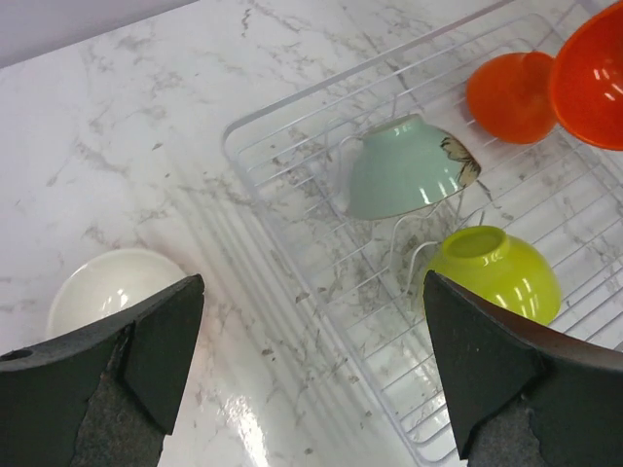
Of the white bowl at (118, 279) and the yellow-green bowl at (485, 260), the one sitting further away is the white bowl.
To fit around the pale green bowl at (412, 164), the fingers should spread 10 cm.
